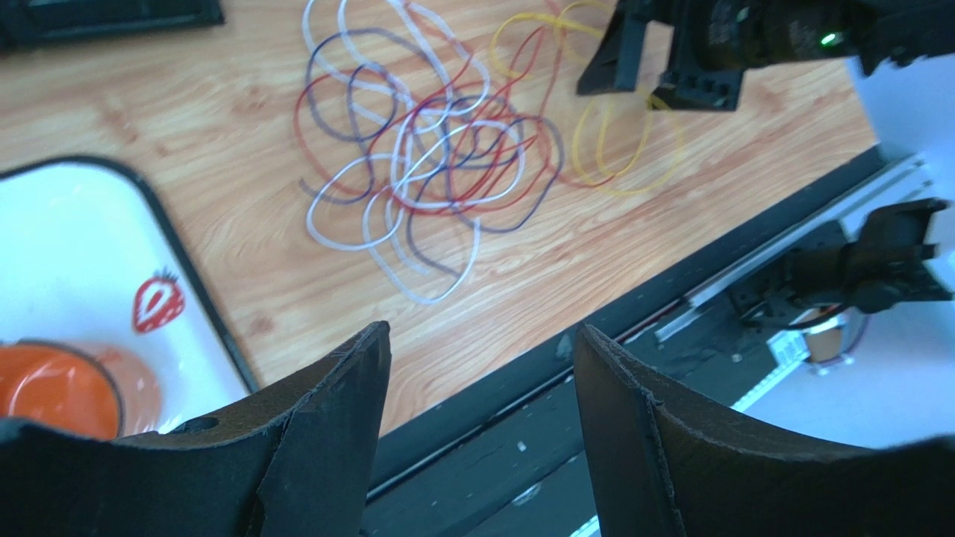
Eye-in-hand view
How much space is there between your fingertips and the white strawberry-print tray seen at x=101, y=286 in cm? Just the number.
30.1
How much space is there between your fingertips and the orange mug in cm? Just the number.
29.5
